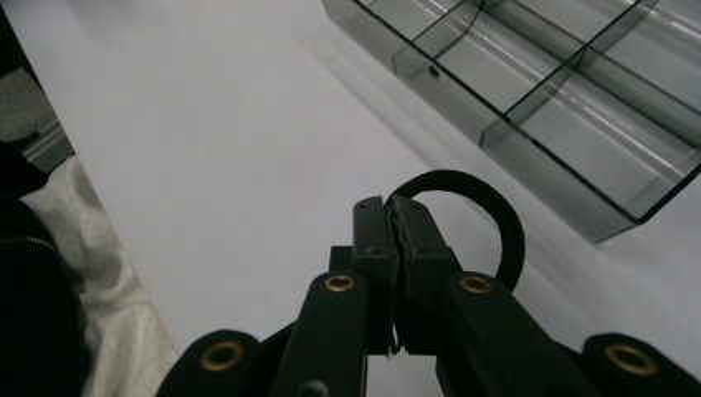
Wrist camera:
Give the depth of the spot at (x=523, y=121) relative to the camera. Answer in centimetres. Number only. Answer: 17.3
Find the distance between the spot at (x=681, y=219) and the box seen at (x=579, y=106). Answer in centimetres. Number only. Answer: 6.3
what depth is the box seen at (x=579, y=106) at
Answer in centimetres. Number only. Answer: 16.9
